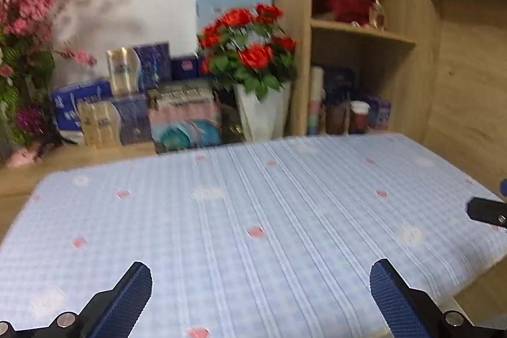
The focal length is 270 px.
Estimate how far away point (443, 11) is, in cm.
66.3
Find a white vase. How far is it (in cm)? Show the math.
Pixel: (264, 117)
Endpoints: (239, 113), (287, 111)
Span in pixels = √((287 − 239)² + (113 − 111)²) = 48 px
Actual span ≈ 14.4 cm
Distance = focal length × actual span ÷ span in pixels = 270 × 14.4 ÷ 48 = 81.0 cm
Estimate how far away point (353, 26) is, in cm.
66.0
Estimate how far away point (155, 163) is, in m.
0.674
